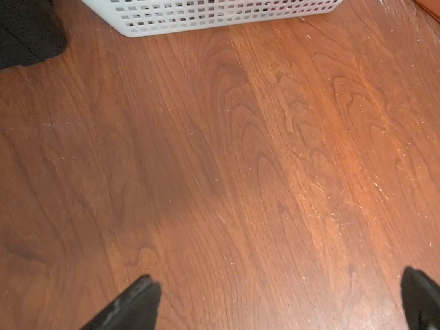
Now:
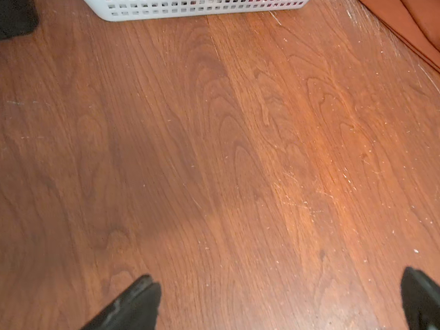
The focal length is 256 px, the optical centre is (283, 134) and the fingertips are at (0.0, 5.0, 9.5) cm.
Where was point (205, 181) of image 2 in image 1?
[228, 195]
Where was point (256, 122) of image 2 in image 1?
[279, 130]
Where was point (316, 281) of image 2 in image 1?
[344, 298]
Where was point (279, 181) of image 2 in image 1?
[304, 192]
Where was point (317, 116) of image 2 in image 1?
[345, 119]
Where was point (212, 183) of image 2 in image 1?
[235, 197]
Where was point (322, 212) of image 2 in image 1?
[350, 225]
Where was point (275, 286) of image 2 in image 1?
[301, 303]
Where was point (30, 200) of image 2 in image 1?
[68, 219]
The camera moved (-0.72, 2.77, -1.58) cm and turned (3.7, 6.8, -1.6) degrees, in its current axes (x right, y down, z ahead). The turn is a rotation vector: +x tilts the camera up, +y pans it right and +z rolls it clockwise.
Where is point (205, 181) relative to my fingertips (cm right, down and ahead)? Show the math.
In image 1: (228, 195)
Lens distortion: small
With the camera's turn undone = (228, 195) rotated by (-3.7, -6.8, 1.6) degrees = (192, 213)
Parallax in y = 213 - 181 = 32 px
Pixels from centre = 213 - 134 = 79 px
Depth = (focal length × move down - pixels from centre × move ahead) / parallax = (256 × 2.77 - 79 × (-1.58)) / 32 = (709.12 - (-124.82)) / 32 = 833.94 / 32 = 26.1 cm
Right of the camera ≈ -8.0 cm
Down from the camera ≈ 4.5 cm
From the fingertips = (right, down, depth) - fingertips = (-8.0, 4.5, 26.1) - (0.0, 5.0, 9.5) = (-8.0, -0.5, 16.6) cm
Would closing now pinch that exact spot? no
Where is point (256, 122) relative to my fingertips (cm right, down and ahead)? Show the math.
In image 1: (279, 130)
Lens distortion: small
With the camera's turn undone = (279, 130) rotated by (-3.7, -6.8, 1.6) degrees = (248, 146)
Parallax in y = 146 - 122 = 24 px
Pixels from centre = 146 - 134 = 12 px
Depth = (focal length × move down - pixels from centre × move ahead) / parallax = (256 × 2.77 - 12 × (-1.58)) / 24 = (709.12 - (-18.96)) / 24 = 728.08 / 24 = 30.3 cm
Right of the camera ≈ -3.3 cm
Down from the camera ≈ -1.3 cm
From the fingertips = (right, down, depth) - fingertips = (-3.3, -1.3, 30.3) - (0.0, 5.0, 9.5) = (-3.3, -6.3, 20.8) cm
Would closing now pinch that exact spot? no
